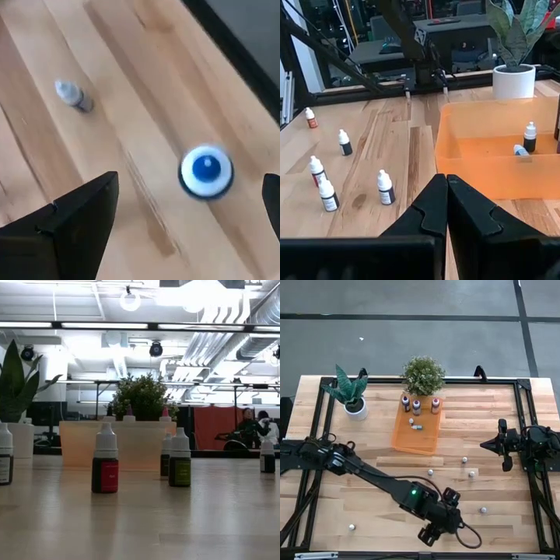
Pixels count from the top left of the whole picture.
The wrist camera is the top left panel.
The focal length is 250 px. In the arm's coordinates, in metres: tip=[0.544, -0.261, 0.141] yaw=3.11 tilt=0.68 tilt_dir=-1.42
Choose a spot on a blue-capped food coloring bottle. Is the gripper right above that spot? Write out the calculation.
Blue-capped food coloring bottle: at (206, 171)
Going straight down, the gripper lands at: (199, 193)
Error right in the picture ~ 0.004 m
Error up in the picture ~ 0.010 m
Picture right, in the arm's axes = (cos(yaw), sin(yaw)) = (cos(3.11), sin(3.11)) = (-1.000, 0.032)
Picture up, in the arm's axes = (-sin(yaw), cos(yaw)) = (-0.032, -1.000)
Move = error right * picture right + error up * picture up = 0.004 * (-1.000, 0.032) + 0.010 * (-0.032, -1.000) = (-0.004, -0.010) m
Target = tip + move = (0.544, -0.261) + (-0.004, -0.010) = (0.540, -0.271) m
Distance to move = sqrt((-0.004)**2 + (-0.010)**2) = 0.011 m
Lined up (within 0.02 m)? 0.011 < 0.02, so yes
